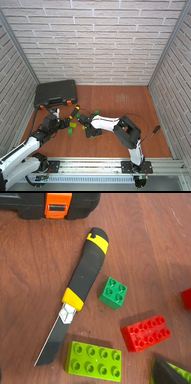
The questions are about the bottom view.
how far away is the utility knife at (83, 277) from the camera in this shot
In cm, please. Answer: 22.1 cm
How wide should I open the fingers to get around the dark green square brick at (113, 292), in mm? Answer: 34 mm
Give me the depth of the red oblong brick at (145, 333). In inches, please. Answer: 8.3 in
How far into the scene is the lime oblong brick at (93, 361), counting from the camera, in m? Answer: 0.177 m
